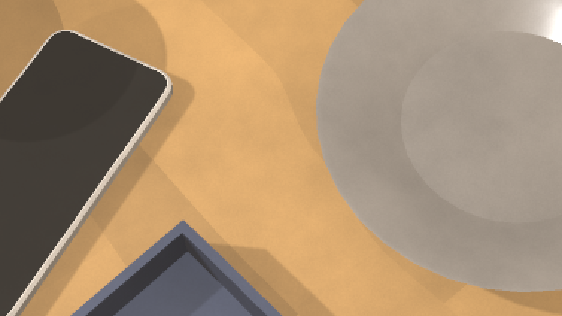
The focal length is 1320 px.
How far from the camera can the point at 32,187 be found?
2.026 ft

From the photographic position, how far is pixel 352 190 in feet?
1.96

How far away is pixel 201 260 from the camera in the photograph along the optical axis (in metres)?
0.59

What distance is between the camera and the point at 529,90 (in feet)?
2.07

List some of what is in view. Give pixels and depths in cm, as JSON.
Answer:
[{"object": "phone", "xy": [27, 179], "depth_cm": 62.0}, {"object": "plate", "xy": [515, 119], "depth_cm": 62.4}]

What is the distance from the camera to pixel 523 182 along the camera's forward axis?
608mm

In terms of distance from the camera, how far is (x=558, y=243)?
0.58 m
